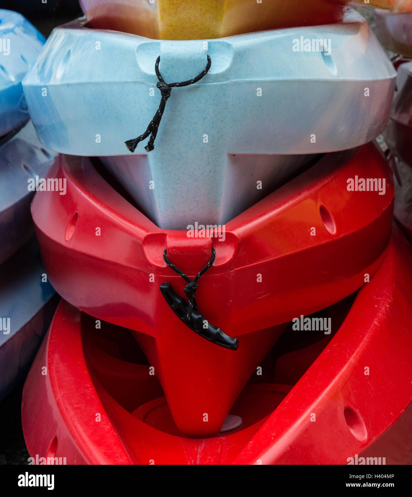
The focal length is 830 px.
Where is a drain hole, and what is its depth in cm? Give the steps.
Pixel: (355, 424)
Opposite edges: (346, 407), (363, 440)
Apparent size = √((363 − 346)² + (440 − 407)²) = 37 px
Physical size ≈ 4.7 cm
Distance from the camera = focal length × physical size / apparent size = 830 × 4.7 / 37 = 105.4 cm
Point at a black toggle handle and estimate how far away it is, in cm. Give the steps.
Pixel: (196, 319)
Opposite edges: (160, 290), (236, 349)
Apparent size = √((236 − 160)² + (349 − 290)²) = 96 px
Physical size ≈ 11.9 cm
Distance from the camera = focal length × physical size / apparent size = 830 × 11.9 / 96 = 102.9 cm
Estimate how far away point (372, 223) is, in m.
1.184
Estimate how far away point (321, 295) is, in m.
1.139
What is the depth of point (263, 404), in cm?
118.3
